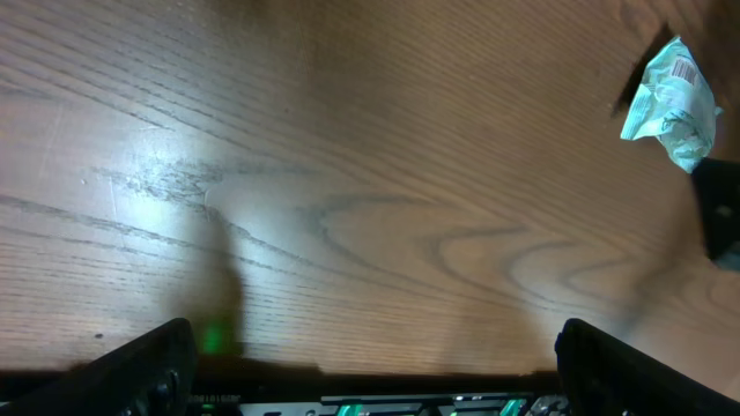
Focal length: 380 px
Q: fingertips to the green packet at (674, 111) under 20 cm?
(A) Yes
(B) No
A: (B)
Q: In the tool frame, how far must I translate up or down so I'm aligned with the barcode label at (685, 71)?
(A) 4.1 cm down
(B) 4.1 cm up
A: (B)
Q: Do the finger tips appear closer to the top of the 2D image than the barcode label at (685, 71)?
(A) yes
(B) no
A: (B)
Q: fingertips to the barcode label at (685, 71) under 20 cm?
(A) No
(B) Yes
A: (A)
